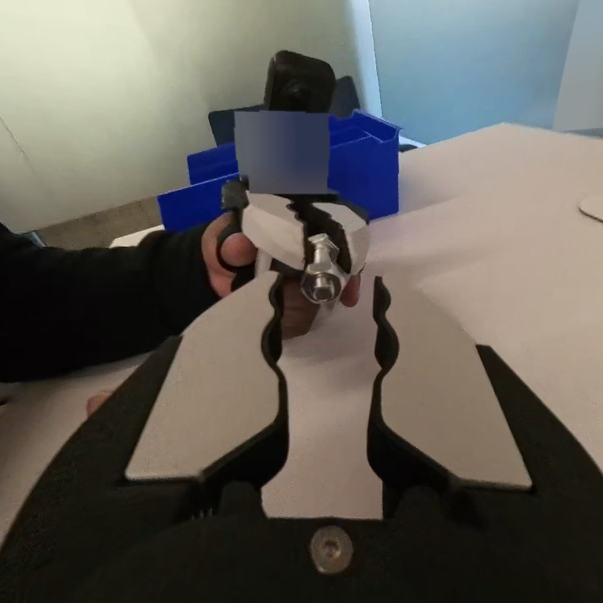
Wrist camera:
The distance between the lens and the point at (27, 153) is 1173 mm.
The point at (240, 366) is at a depth of 83 mm.
From the point at (404, 105) to the point at (20, 156) it is 1188 mm.
From the viewpoint of this photo, the point at (20, 156) is 1176 mm away.
The nearer to the camera, of the point at (539, 434) and the point at (404, 105), is the point at (539, 434).
Along the camera's viewing axis, the point at (477, 442) is 64 mm out.
As the crow flies, the point at (477, 442) to the point at (539, 434) is 12 mm.
The depth of the point at (454, 113) is 817 mm.
